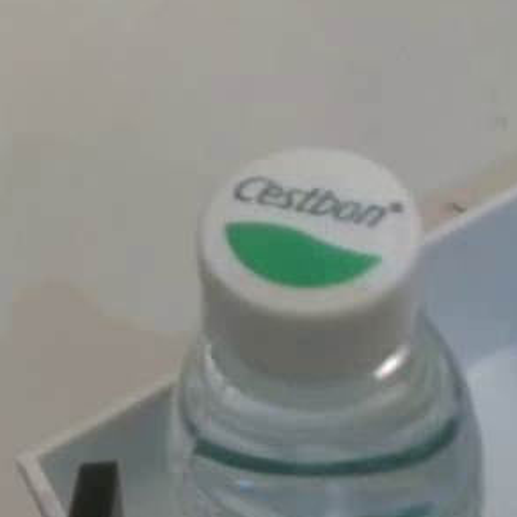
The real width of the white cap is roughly 2.9 centimetres.
